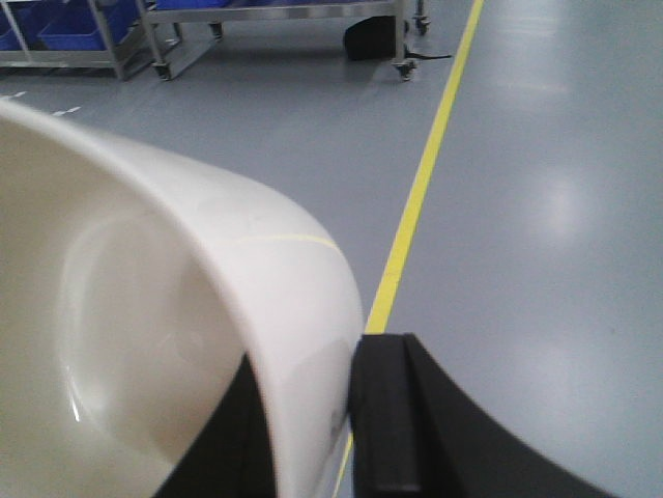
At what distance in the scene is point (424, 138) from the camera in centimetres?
215.2

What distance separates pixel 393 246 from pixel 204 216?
1595mm

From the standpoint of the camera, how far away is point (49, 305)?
5.93 inches

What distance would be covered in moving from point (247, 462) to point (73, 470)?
102mm

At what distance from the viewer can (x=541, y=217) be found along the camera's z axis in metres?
1.685

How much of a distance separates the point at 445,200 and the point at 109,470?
68.19 inches

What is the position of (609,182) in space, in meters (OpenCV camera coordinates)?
(0.979, -0.171, 1.799)

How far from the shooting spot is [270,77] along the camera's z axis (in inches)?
110.48

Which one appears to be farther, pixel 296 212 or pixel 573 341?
pixel 573 341

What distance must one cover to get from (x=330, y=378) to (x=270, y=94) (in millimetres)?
2657

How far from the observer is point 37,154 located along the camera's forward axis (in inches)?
4.89

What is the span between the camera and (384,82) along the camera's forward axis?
8.604ft

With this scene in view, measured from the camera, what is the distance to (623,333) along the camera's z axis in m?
1.322

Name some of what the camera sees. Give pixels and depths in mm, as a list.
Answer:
- white bin [155,310]: 154 mm

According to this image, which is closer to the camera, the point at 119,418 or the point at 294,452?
the point at 294,452

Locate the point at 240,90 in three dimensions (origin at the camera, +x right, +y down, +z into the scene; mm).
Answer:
(-465, -740, 2707)

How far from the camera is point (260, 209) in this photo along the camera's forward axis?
0.110 m

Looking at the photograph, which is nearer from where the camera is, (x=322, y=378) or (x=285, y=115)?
(x=322, y=378)
